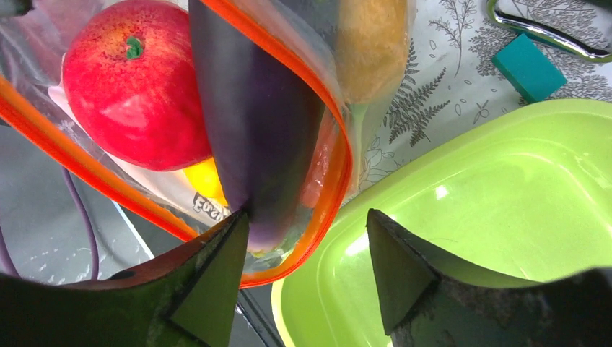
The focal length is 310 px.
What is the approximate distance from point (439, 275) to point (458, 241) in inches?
9.09

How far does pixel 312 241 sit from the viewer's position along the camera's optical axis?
0.164m

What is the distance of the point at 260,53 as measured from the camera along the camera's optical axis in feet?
0.295

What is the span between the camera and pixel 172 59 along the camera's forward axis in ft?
0.391

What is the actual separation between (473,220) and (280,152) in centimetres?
22.2

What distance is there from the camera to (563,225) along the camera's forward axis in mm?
251

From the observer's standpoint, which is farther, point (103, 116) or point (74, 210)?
point (74, 210)

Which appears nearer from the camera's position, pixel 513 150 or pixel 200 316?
pixel 200 316

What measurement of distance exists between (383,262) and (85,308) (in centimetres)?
9.0

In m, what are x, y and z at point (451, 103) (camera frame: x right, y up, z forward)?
(0.122, 0.063, 0.267)

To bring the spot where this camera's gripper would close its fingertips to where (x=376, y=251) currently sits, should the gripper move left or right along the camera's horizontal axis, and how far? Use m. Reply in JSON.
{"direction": "right", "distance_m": 0.028}

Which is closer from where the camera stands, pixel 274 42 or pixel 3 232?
pixel 274 42

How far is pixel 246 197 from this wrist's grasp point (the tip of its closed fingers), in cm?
3.2

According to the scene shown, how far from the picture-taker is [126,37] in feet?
0.387

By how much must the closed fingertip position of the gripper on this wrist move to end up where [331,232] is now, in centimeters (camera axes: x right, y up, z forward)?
(2.0, -2.8, 11.5)

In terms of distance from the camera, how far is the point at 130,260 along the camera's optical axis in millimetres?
388

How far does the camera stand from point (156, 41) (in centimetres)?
11.8

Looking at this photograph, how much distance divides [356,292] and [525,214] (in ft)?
0.538

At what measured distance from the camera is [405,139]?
0.280m

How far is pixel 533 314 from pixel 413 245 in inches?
2.12

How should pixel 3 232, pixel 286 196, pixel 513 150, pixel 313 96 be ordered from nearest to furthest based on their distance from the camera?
pixel 313 96 < pixel 286 196 < pixel 513 150 < pixel 3 232

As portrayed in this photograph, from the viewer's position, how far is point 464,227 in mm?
273

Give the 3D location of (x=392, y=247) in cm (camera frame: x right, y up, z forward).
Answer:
(2.7, -2.3, 10.1)

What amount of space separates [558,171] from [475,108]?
0.081 metres

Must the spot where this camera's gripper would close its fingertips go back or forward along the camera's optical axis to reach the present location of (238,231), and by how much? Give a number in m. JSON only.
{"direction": "back", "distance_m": 0.026}

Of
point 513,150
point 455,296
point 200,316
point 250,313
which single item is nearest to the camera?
point 455,296

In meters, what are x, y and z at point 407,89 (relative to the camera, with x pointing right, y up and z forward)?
(0.087, 0.078, 0.276)
